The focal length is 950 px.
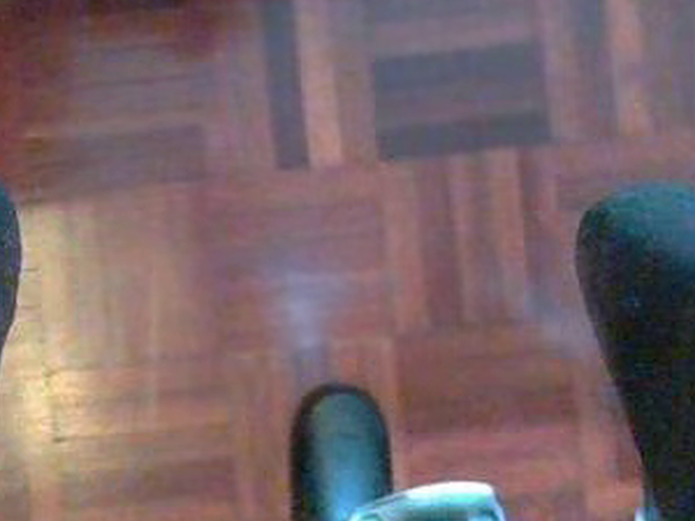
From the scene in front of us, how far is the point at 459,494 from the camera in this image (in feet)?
1.496

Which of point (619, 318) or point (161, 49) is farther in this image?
point (161, 49)

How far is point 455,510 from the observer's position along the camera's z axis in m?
0.449

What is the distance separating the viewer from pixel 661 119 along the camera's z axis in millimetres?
715

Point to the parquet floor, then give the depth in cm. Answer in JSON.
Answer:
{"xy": [411, 197], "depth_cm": 69.0}

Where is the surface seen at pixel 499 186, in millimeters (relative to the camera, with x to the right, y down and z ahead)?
(109, -55, 698)

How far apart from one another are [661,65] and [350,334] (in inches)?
12.06

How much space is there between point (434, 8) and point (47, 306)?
0.358 meters

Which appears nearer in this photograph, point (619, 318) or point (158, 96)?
point (619, 318)

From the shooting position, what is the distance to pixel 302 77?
673 mm

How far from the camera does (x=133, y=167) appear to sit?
26.01 inches

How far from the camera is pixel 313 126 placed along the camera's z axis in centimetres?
67.6

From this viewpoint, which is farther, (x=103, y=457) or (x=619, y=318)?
(x=103, y=457)

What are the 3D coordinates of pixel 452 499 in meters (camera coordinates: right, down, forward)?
(0.047, 0.110, 0.453)

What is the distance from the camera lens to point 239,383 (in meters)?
0.681

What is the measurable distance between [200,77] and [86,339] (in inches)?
8.17

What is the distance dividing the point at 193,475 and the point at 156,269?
15.2 cm

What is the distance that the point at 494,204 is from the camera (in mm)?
699
